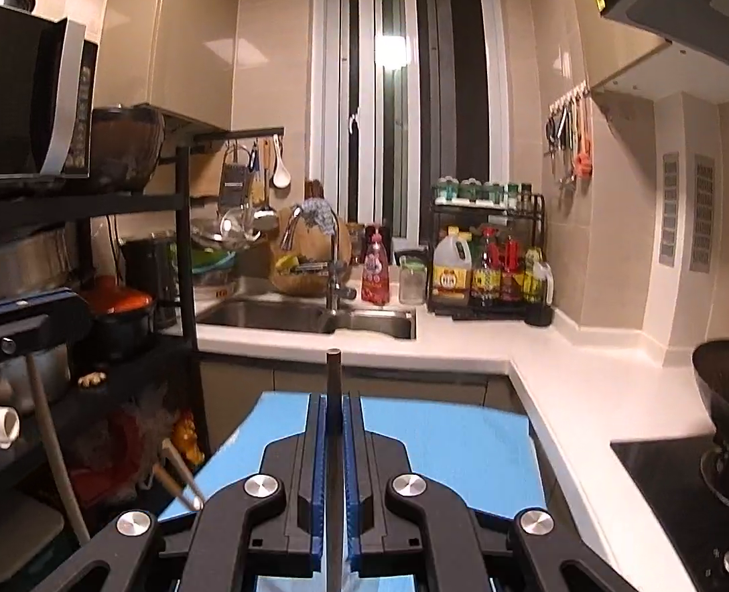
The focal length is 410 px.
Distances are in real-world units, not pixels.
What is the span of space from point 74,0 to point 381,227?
1.308m

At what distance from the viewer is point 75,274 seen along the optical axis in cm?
67.6

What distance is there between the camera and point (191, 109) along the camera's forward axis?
1.162m

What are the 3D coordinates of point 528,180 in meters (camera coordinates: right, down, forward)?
(0.612, -0.426, 1.396)

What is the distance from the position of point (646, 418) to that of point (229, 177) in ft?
5.054

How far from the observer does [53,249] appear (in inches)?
22.56

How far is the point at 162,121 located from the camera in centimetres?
75.9

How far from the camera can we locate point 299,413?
771mm

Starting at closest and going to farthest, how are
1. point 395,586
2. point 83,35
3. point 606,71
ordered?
point 395,586 < point 83,35 < point 606,71

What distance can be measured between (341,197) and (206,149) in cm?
58.3

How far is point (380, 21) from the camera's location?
1413 mm

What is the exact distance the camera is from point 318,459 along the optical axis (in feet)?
0.301

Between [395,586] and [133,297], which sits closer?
[395,586]

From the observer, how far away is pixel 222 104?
4.490ft

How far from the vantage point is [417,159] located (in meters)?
1.521

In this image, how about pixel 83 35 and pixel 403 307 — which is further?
pixel 403 307

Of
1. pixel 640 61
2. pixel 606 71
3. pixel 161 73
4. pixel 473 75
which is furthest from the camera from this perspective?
pixel 473 75

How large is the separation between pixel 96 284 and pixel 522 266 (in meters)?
1.278

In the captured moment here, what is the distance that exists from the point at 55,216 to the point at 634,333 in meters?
1.363

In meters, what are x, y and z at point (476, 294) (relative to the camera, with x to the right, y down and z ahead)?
(0.367, -0.007, 1.322)

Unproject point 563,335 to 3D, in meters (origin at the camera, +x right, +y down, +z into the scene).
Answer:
(0.587, 0.113, 1.109)

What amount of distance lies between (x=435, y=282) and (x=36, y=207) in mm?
1135

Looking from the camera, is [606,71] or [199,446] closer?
[606,71]
